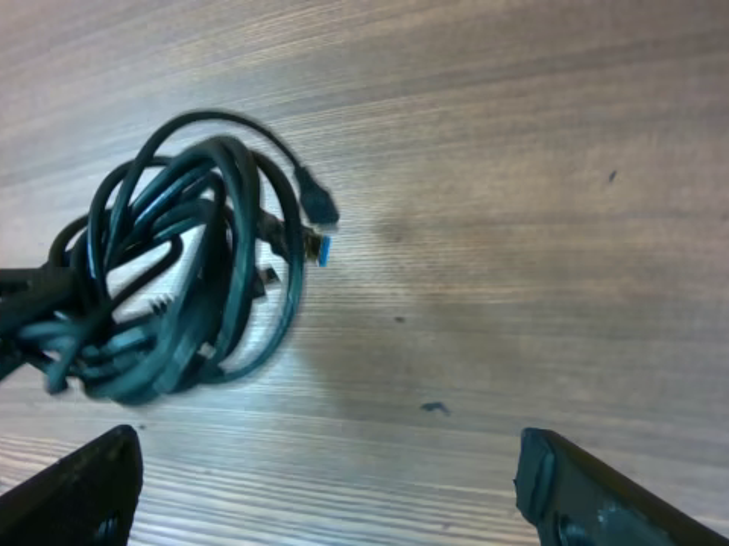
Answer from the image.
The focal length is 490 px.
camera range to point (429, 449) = 32.7 cm
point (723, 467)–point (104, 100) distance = 55.9 cm
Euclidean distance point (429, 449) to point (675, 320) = 16.7 cm
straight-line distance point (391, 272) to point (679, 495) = 21.1 cm
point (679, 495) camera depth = 28.2 cm
